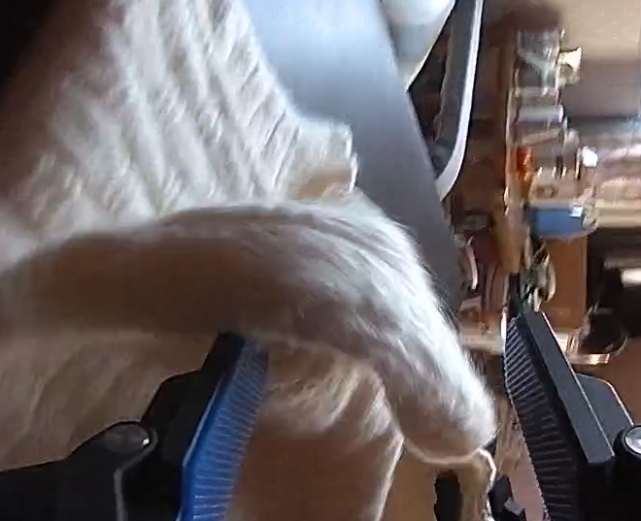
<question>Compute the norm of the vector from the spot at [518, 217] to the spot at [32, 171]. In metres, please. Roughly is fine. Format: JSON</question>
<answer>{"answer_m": 1.6}</answer>
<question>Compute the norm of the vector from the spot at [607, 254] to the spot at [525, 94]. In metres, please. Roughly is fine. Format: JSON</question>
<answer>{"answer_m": 1.5}</answer>
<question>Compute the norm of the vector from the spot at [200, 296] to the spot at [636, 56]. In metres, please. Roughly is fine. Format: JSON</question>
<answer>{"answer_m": 1.7}</answer>
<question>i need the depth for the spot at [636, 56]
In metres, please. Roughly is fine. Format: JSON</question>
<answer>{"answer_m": 1.4}</answer>
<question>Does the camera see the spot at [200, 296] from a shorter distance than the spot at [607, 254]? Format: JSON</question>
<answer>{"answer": true}</answer>
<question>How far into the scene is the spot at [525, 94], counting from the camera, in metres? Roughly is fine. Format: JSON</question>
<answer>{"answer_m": 1.4}</answer>
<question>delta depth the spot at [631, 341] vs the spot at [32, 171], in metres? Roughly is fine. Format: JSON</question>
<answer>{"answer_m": 2.7}</answer>
